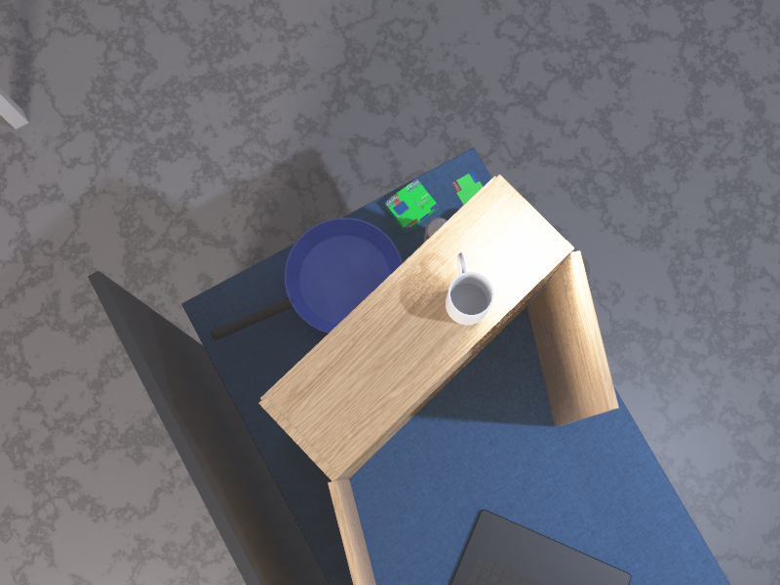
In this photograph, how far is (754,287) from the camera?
3003mm

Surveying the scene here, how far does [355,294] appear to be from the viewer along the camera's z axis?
7.334 ft

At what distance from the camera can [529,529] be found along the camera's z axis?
7.056 feet

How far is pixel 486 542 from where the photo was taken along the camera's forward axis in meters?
2.146

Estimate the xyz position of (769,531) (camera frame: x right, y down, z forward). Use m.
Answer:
(1.001, 0.631, 2.893)

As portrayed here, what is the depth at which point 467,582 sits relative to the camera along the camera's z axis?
2.133 m

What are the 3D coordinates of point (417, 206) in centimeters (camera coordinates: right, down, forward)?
(5.7, -17.6, 224.2)

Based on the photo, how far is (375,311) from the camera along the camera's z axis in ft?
5.492

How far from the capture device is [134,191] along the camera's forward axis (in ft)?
9.986

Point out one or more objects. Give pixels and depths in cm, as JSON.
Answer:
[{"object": "box", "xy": [410, 205], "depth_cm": 224.2}, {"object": "pan", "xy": [329, 274], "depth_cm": 224.2}]

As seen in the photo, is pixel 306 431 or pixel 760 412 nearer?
pixel 306 431

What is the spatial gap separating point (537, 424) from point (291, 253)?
0.601 metres

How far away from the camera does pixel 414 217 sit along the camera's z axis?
2.238 m

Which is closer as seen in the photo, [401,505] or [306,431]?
[306,431]

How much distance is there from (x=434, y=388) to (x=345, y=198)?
3.981ft

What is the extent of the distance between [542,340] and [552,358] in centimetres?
7.5

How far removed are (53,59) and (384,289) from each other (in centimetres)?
183.2

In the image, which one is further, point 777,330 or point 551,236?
point 777,330
